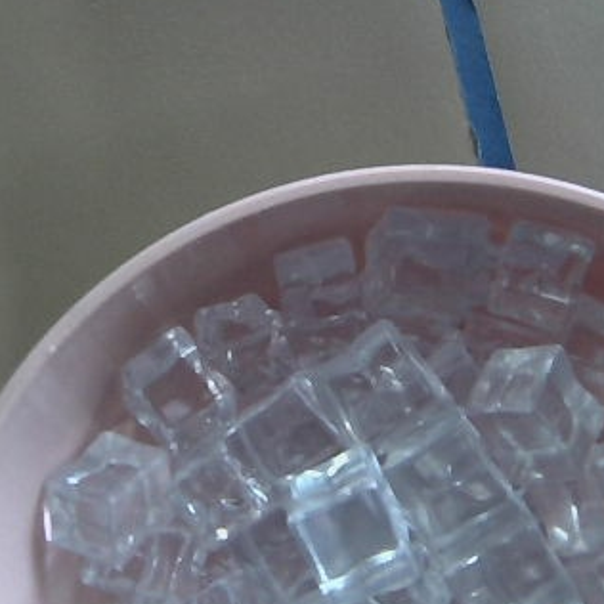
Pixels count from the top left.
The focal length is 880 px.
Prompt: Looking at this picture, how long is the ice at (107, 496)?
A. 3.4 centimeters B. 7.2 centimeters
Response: A

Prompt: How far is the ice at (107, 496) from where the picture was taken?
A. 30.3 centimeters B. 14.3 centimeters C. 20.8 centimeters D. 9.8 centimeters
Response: C

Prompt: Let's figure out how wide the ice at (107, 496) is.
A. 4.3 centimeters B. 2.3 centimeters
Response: B

